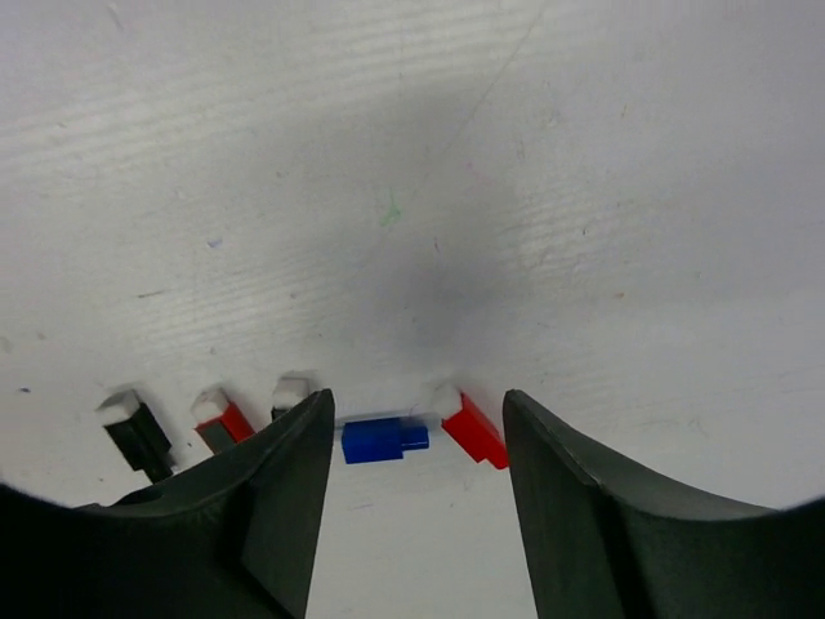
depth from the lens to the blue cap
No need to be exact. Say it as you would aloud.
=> Nineteen centimetres
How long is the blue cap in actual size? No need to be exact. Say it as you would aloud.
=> Three centimetres
